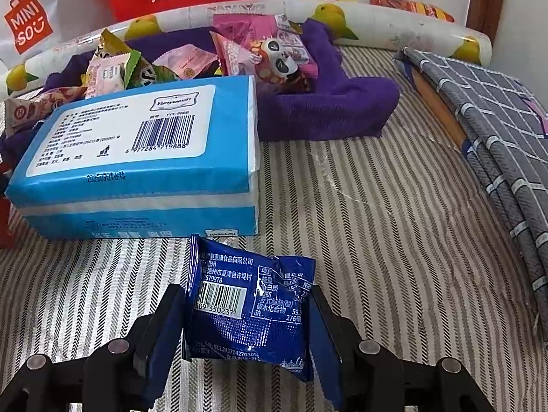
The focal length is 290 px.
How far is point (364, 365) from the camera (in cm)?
6.8
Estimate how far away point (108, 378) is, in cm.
6.0
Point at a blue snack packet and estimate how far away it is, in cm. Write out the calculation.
Position in the image: (247, 304)
Edges: (186, 296), (307, 318)
Size in the image = √((307 - 186)² + (318 - 296)²) = 123 px
True size ≈ 4.7 cm
Distance from the camera = focal length × true size / size in the image = 290 × 4.7 / 123 = 11.1 cm
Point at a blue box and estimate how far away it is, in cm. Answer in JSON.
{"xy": [162, 160], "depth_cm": 12.5}
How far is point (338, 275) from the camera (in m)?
0.15
